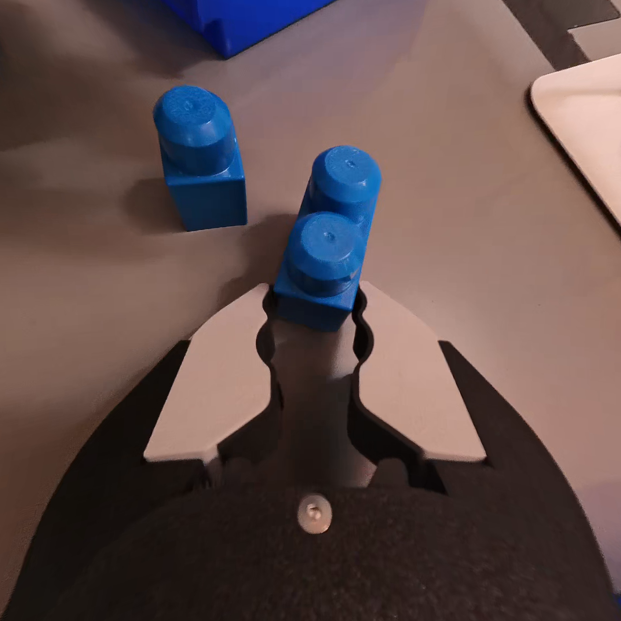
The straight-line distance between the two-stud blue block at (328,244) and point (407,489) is 7.2 centimetres.
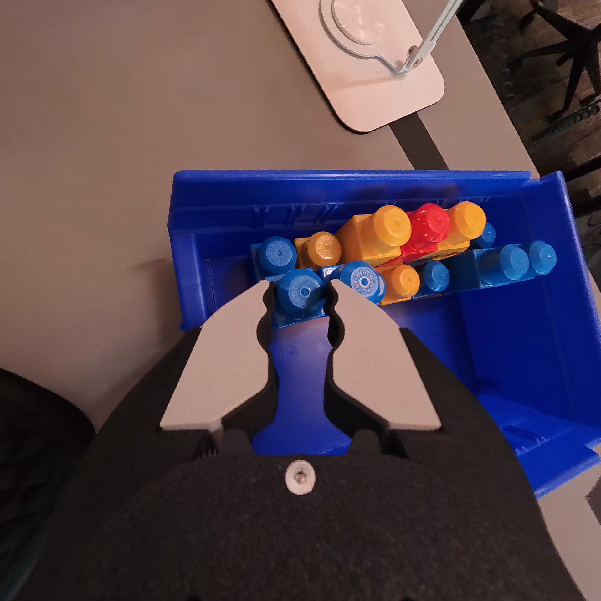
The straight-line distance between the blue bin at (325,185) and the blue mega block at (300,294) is 6.5 centimetres.
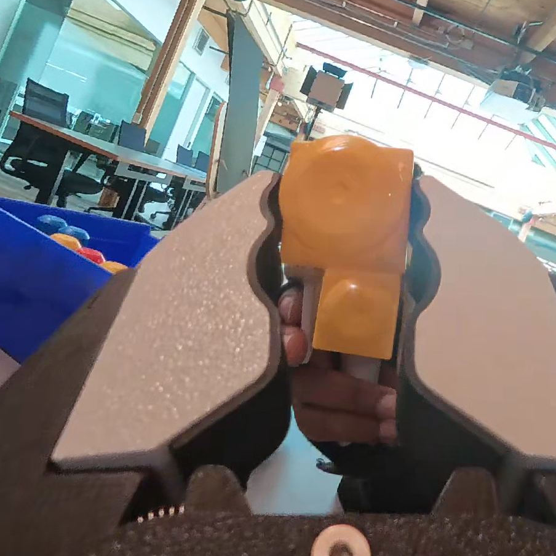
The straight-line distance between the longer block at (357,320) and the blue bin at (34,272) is 36.0 centimetres.
